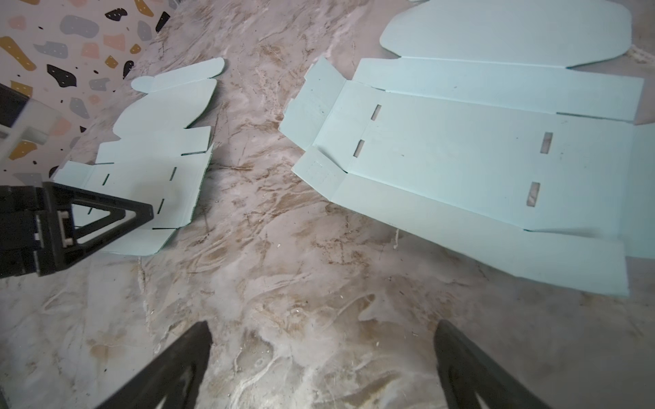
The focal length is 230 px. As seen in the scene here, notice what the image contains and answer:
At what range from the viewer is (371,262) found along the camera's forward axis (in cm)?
19.2

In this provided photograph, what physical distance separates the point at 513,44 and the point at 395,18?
0.135 m

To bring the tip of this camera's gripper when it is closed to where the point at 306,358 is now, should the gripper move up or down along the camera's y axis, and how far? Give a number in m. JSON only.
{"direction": "down", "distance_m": 0.064}

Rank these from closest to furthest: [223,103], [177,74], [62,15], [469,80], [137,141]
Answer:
1. [469,80]
2. [223,103]
3. [137,141]
4. [177,74]
5. [62,15]

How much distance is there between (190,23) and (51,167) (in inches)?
15.75

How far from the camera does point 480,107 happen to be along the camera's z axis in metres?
0.209

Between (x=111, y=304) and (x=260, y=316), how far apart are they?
19.8 cm

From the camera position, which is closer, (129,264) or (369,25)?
(129,264)

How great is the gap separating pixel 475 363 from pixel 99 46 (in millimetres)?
766

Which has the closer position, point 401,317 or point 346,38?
point 401,317

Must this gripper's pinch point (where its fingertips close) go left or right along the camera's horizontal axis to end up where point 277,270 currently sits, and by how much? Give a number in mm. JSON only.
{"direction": "left", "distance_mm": 41}

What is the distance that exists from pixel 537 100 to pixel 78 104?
766 millimetres

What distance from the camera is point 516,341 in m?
0.146

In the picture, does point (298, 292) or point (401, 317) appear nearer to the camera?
point (401, 317)

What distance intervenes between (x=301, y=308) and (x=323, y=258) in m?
0.043

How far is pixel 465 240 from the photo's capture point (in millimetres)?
168

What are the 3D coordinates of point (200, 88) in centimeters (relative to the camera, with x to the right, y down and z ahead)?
(-19.9, -17.3, 37.4)

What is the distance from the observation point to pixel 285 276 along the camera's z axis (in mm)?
211

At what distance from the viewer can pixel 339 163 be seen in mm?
232

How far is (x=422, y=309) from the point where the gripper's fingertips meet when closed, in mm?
107

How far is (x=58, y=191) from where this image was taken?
0.181 m

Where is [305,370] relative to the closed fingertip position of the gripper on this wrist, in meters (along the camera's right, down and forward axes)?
(-0.012, 0.071, 0.082)

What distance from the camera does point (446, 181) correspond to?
0.642 feet

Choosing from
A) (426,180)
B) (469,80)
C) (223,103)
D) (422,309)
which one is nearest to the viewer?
(422,309)

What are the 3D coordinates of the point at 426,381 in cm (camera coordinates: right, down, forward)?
(6.9, 11.1, 15.2)

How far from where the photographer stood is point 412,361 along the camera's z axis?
0.158 meters

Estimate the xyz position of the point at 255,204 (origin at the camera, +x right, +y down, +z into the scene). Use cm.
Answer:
(-7.4, 0.3, 25.2)
